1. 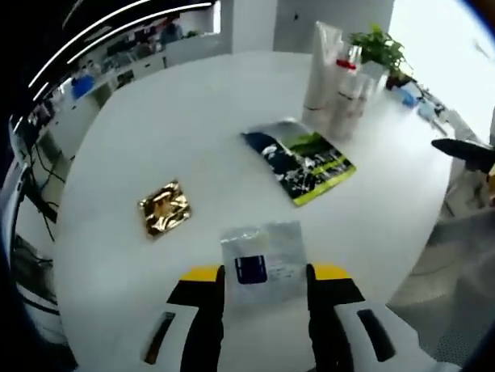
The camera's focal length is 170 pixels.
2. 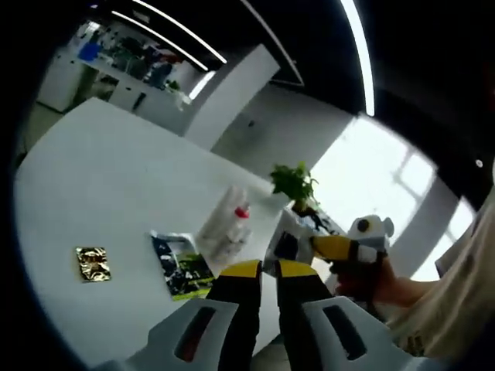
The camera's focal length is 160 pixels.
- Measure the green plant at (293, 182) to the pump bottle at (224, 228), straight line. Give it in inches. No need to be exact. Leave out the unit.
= 31
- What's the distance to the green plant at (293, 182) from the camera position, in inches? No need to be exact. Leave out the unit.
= 43
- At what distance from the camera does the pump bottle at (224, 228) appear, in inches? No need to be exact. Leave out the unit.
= 15
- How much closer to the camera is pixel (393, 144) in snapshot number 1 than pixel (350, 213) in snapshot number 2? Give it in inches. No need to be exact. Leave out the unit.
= 74
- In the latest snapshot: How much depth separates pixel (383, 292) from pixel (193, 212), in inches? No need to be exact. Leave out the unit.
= 11
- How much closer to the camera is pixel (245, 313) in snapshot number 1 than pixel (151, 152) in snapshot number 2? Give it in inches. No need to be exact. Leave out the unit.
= 17
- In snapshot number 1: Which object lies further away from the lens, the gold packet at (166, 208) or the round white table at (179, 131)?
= round white table
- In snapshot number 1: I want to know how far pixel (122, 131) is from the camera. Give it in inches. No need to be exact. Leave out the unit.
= 12
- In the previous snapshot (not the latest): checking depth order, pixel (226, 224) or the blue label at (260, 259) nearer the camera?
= blue label at (260, 259)
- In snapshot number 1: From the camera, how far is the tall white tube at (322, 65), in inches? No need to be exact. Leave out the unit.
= 8
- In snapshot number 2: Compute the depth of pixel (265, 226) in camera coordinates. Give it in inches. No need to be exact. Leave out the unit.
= 30
